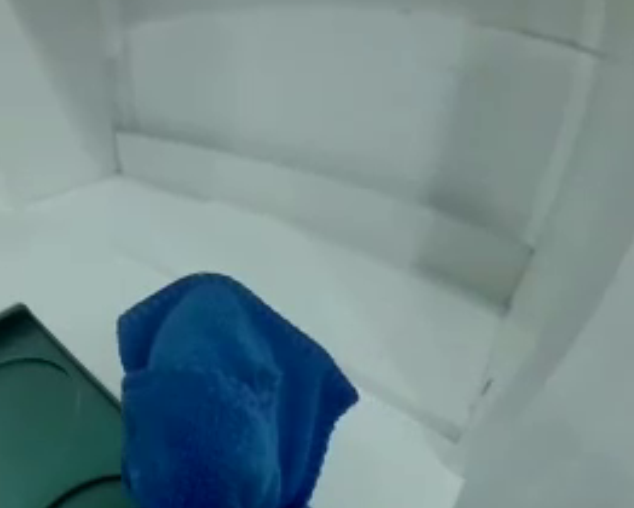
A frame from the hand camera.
**Question:** For the blue cloth located at (221, 429) and the surface at (8, 243), which is farther from the camera?
**Answer:** the surface at (8, 243)

**Question:** Compare the depth of the surface at (475, 175) and the surface at (231, 39). Which is farther?
**Answer:** the surface at (231, 39)

**Question:** How far from the camera would you say the surface at (192, 54) is in millimetres?
**Answer:** 520 millimeters

**Question:** which is nearer, the surface at (56, 148) or the surface at (359, 194)
**Answer:** the surface at (359, 194)

**Question:** Find the depth of the surface at (105, 175). Report lengths in millimetres.
**Answer:** 638 millimeters

**Question:** Based on this photo, what's the distance between the surface at (56, 148) and the blue cloth located at (221, 429) in millimetres?
**Answer:** 661 millimeters

